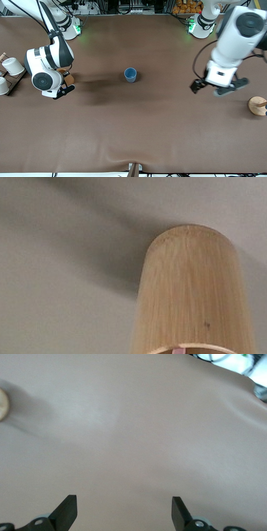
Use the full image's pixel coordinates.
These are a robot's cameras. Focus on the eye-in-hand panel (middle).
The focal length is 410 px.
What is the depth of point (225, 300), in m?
0.250
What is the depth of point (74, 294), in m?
0.366
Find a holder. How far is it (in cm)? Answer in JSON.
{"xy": [196, 327], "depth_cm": 22.5}
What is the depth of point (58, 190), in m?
0.302
